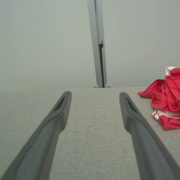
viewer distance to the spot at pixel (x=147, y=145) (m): 0.061
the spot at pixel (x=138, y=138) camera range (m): 0.068
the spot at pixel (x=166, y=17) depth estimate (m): 0.529
